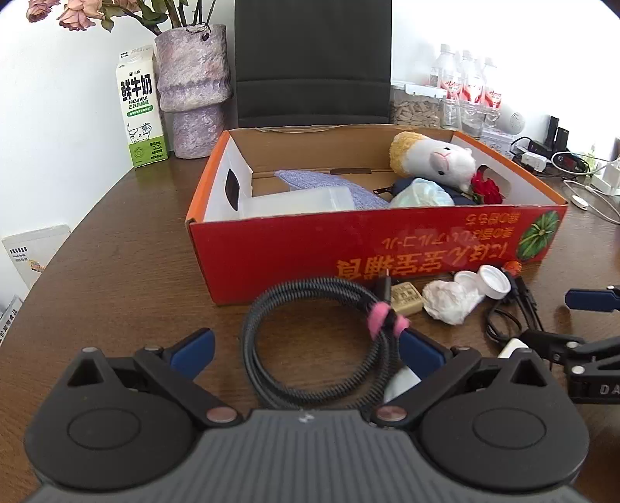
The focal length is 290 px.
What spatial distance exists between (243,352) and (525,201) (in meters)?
0.315

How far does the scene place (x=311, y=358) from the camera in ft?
0.557

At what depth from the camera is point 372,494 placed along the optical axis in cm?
3.6

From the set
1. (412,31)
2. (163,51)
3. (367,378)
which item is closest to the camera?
(367,378)

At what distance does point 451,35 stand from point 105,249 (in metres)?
0.733

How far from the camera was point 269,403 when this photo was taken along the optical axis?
0.134 metres

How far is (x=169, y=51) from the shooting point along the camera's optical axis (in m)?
0.333

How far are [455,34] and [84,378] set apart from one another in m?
0.748

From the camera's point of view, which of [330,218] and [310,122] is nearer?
[330,218]

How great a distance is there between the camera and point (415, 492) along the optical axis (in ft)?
0.114

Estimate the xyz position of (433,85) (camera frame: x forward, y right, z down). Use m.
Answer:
(0.474, 0.257, -0.357)

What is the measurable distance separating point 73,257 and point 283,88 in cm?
39.2

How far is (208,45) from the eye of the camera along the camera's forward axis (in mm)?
347

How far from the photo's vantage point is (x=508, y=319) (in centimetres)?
18.3

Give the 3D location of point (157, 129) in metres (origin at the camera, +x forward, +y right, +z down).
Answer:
(0.441, -0.275, -0.239)

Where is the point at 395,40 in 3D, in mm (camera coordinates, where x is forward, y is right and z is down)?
(444, 178, -445)

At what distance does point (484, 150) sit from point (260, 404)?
0.381 metres

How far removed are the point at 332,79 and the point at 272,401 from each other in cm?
45.6

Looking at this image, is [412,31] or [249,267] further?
[412,31]

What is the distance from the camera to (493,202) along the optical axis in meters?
0.259

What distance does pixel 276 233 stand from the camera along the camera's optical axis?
0.170m

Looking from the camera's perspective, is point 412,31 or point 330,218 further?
point 412,31

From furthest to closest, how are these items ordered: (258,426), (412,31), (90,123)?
1. (90,123)
2. (412,31)
3. (258,426)
